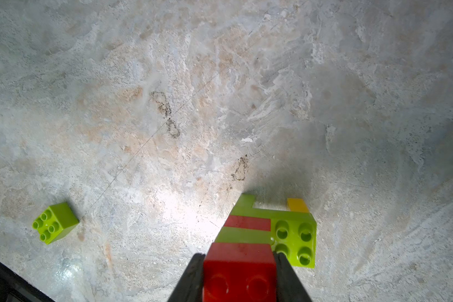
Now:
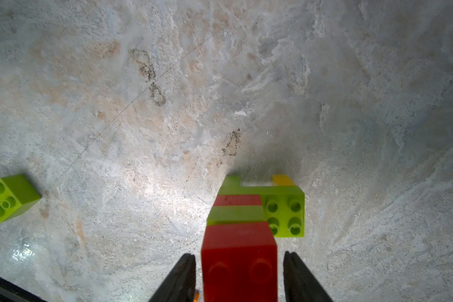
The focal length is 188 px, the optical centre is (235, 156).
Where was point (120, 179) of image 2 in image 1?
[142, 205]
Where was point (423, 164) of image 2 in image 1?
[451, 182]
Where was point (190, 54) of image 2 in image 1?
[200, 91]
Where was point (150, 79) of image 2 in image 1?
[167, 116]
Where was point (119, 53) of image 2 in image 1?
[142, 96]
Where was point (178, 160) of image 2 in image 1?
[191, 186]
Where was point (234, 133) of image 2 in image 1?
[242, 159]
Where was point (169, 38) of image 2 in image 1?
[182, 80]
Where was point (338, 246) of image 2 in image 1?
[359, 275]
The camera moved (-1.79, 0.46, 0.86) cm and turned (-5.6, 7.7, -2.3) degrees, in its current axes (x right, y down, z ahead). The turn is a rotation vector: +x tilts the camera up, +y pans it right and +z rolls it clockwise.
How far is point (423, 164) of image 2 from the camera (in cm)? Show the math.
Same point in image 1: (451, 182)
Lens distortion: small
Without the rotation = (451, 182) rotated by (5.6, -7.7, 2.3) degrees = (398, 168)
Parallax in x = 398 - 423 = -25 px
Pixels from centre = 398 - 235 = 163 px
Depth = (focal length × move right - pixels from centre × move ahead) / parallax = (188 × (-1.79) - 163 × 0.86) / (-25) = (-336.52 - 140.18) / (-25) = -476.7 / (-25) = 19.1 cm
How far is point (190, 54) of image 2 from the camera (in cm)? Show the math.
Same point in image 1: (200, 91)
Lens distortion: small, but non-square pixels can throw off triangulation
Depth ≈ 17.7 cm
